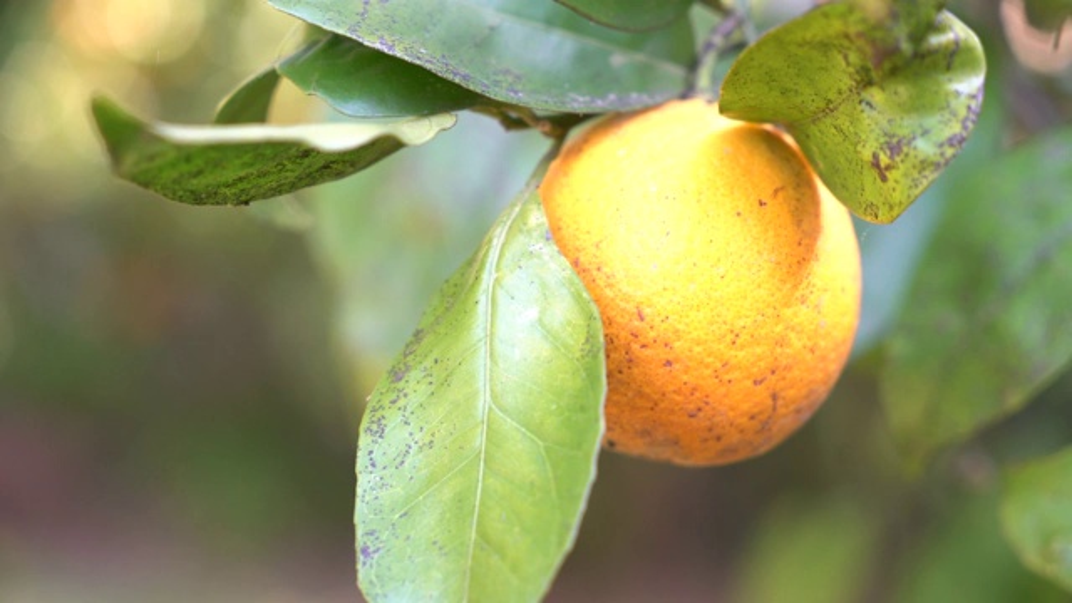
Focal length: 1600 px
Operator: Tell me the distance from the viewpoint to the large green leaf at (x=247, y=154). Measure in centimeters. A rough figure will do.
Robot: Approx. 30 cm.
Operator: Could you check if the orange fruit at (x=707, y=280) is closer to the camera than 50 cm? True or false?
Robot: True.
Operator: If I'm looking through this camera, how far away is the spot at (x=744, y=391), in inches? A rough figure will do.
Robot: Approx. 13 in.
